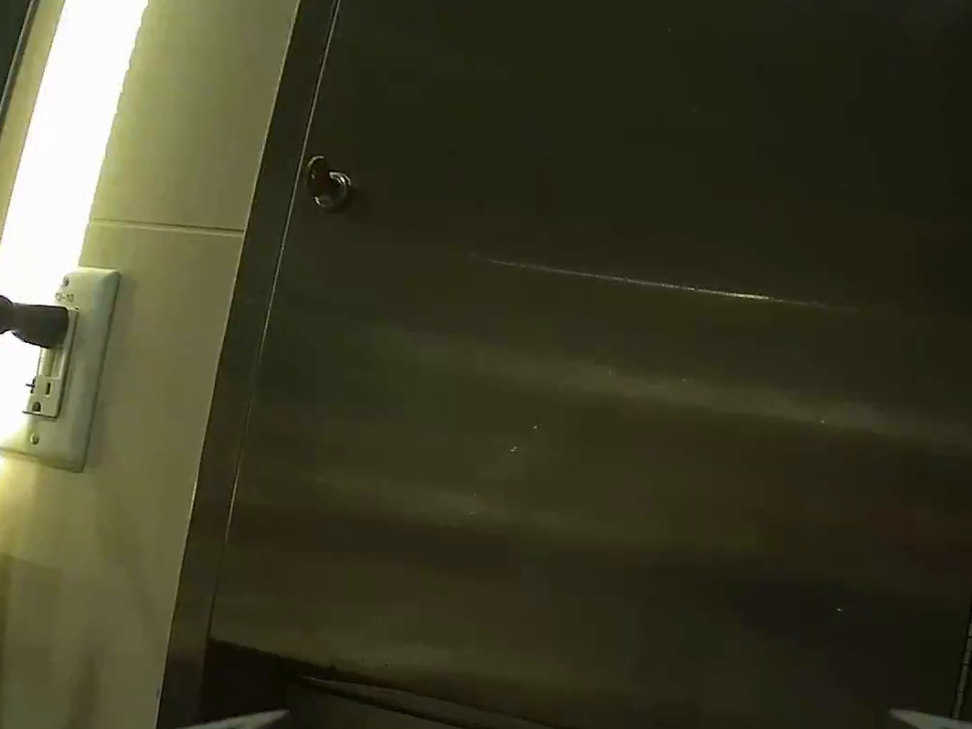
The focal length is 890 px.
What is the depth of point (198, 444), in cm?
49.2
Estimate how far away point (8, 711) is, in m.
0.510
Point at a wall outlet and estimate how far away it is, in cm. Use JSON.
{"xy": [60, 395], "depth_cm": 50.6}
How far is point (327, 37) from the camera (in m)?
0.484
